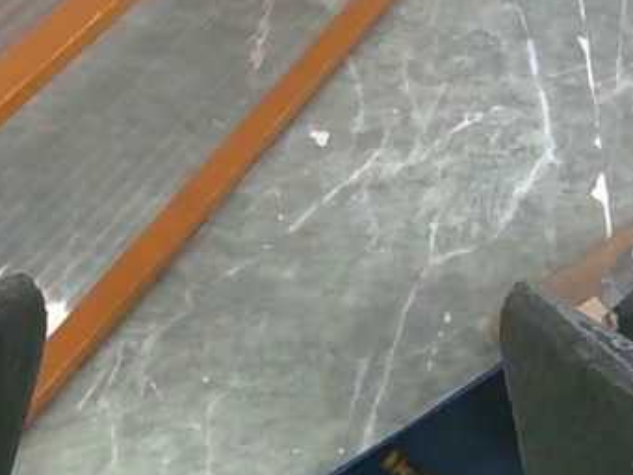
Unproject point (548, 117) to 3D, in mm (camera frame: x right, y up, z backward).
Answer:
(151, 78, -523)

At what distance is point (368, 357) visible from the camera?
1.434ft

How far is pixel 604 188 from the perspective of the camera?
50.2cm

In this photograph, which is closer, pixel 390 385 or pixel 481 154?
pixel 390 385

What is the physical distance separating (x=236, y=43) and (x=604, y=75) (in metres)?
0.250

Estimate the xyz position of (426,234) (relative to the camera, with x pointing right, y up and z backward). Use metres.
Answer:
(0.064, 0.002, -0.475)

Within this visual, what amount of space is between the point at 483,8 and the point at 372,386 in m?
0.288

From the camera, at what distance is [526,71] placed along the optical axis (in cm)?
53.8

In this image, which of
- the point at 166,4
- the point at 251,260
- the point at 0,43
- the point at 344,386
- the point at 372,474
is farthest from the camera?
the point at 166,4

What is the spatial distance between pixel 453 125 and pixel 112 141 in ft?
0.702

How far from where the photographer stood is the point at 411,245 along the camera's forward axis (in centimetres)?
47.0

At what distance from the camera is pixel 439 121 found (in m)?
0.512

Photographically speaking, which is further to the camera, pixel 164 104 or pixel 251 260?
pixel 164 104

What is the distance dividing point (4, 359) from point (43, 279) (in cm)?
32.2

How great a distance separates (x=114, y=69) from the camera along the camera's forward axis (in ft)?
1.653

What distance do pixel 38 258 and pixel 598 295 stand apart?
30.8 cm

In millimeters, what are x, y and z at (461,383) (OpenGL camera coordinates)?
(78, -78, -436)

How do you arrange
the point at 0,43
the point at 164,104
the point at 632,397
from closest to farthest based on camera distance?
the point at 632,397
the point at 0,43
the point at 164,104

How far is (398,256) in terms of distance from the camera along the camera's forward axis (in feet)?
1.529

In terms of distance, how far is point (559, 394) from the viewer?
0.116m

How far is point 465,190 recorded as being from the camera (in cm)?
49.1

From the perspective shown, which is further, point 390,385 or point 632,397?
point 390,385

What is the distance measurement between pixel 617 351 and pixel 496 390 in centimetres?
32.3
